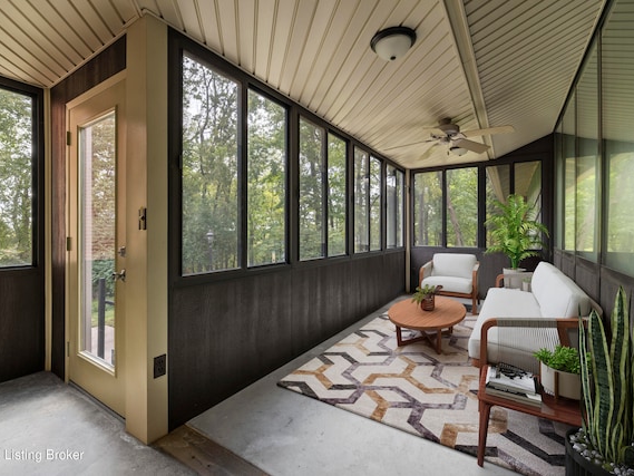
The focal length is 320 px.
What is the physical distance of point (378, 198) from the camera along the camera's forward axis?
5.23 metres

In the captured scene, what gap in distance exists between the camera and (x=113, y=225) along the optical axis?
7.20ft

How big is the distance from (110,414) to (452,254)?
16.7ft

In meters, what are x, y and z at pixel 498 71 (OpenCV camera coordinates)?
(1.59, -1.45, 2.79)

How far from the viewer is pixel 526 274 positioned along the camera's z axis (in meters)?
4.45

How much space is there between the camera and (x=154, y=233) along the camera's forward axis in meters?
1.89

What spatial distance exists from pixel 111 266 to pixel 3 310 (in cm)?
125

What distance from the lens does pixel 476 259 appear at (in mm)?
5621

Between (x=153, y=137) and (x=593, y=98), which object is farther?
(x=593, y=98)

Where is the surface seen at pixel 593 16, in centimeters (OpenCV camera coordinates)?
(195, -157, 226)

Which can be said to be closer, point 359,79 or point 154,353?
point 154,353

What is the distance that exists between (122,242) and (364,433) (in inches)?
78.1

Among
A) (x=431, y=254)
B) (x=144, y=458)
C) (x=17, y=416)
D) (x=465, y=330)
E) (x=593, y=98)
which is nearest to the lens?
(x=144, y=458)

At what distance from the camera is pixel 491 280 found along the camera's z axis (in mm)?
5731

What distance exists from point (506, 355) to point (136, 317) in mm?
2446

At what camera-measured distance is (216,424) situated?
81.4 inches

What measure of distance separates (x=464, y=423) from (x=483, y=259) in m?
4.30

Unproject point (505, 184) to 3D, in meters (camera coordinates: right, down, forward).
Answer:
(3.33, -0.94, 5.65)

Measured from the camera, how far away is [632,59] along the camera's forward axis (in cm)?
174

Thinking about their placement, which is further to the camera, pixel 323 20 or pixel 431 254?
pixel 431 254

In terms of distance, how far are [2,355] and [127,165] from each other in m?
2.07

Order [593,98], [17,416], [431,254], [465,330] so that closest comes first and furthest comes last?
[17,416] < [593,98] < [465,330] < [431,254]

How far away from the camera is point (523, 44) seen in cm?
246
